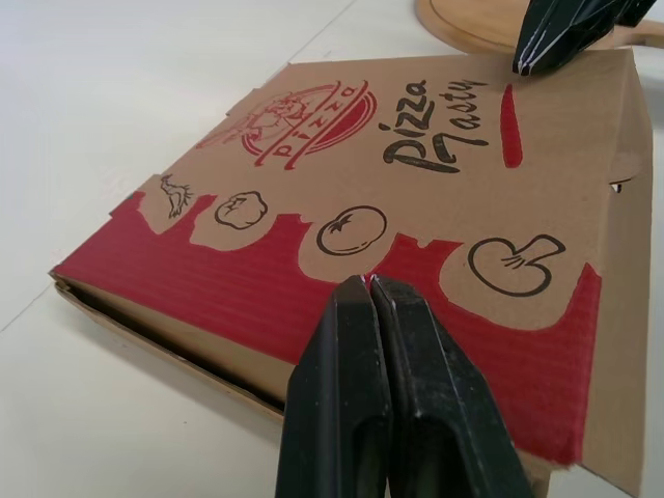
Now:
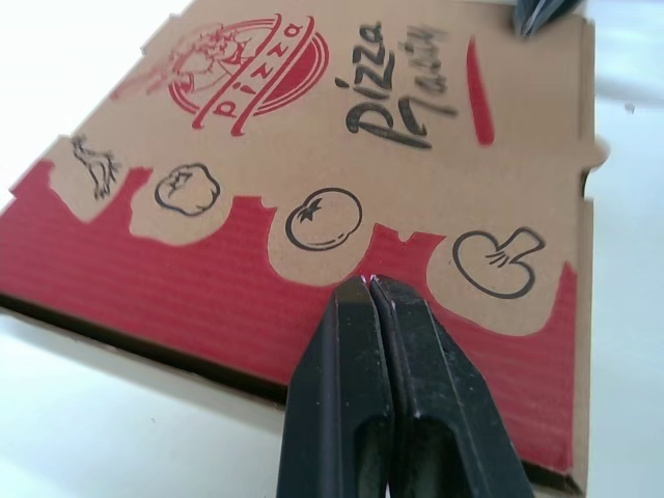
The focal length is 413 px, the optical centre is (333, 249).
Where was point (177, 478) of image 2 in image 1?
[206, 465]
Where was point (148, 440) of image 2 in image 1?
[184, 429]
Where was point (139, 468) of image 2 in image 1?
[174, 452]
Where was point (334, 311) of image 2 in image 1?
on the gripper
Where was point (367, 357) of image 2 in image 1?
on the gripper
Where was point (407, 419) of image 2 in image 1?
on the gripper
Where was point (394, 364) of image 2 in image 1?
on the gripper
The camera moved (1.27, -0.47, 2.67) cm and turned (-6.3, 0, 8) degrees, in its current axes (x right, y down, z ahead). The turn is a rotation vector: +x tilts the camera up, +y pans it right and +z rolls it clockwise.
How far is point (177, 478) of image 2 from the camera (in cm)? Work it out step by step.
Match in image 1: (206, 465)
Lens distortion: small
Corrected for the turn = (206, 465) rotated by (6.3, 0, -8) degrees = (239, 425)
Shift in x = 239 - 177 = 62 px
Pixels from centre = 239 - 333 = -94 px
Depth = (focal length × move right - pixels from centre × move ahead) / shift = (413 × 1.27 - (-94) × 2.67) / 62 = (524.51 - (-250.98)) / 62 = 775.49 / 62 = 12.5 cm
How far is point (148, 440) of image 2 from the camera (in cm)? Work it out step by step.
Match in image 1: (184, 429)
Lens distortion: small
Corrected for the turn = (184, 429) rotated by (6.3, 0, -8) degrees = (213, 395)
Shift in x = 213 - 148 = 65 px
Pixels from centre = 213 - 333 = -120 px
Depth = (focal length × move right - pixels from centre × move ahead) / shift = (413 × 1.27 - (-120) × 2.67) / 65 = (524.51 - (-320.4)) / 65 = 844.91 / 65 = 13.0 cm
